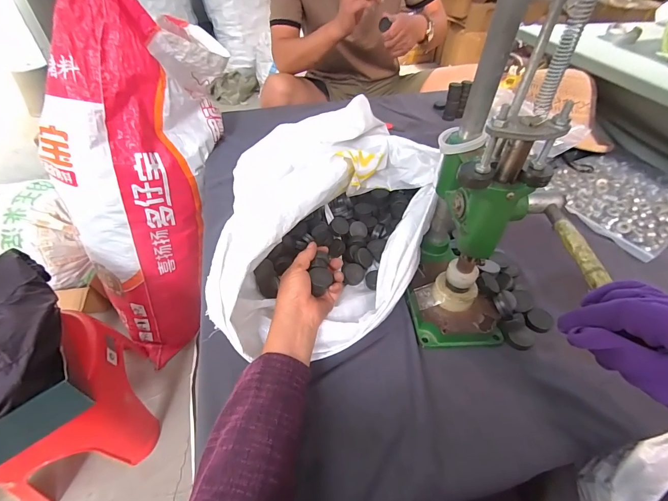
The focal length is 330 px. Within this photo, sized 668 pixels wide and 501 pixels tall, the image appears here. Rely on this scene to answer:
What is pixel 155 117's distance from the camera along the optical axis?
691 millimetres

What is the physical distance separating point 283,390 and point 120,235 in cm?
62.9

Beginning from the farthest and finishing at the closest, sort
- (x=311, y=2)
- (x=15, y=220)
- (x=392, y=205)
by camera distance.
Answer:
(x=311, y=2) → (x=15, y=220) → (x=392, y=205)

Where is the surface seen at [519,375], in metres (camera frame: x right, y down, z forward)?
(0.240, 0.161, 0.436)

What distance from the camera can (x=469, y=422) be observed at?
396 millimetres

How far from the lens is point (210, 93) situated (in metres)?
2.191

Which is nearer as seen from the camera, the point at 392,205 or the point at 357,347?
the point at 357,347

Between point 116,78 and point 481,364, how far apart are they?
782 millimetres

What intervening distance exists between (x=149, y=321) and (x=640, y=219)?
1130 millimetres

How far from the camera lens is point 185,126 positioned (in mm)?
761

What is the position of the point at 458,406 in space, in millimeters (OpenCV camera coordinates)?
(151, 189, 408)

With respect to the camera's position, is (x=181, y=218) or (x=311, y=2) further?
(x=311, y=2)

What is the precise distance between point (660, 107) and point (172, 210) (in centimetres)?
105.3

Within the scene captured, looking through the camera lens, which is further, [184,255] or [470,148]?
[184,255]

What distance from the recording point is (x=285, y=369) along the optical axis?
1.182 feet

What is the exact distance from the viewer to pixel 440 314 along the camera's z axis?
1.509 ft

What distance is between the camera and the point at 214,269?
0.401 metres

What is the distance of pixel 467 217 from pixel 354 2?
704 mm

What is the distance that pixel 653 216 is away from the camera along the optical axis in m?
0.604

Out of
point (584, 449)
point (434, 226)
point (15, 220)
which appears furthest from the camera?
point (15, 220)

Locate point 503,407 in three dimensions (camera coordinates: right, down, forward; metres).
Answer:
(0.205, 0.190, 0.410)

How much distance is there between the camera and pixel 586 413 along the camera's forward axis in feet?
1.315

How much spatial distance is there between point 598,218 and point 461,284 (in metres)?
0.377
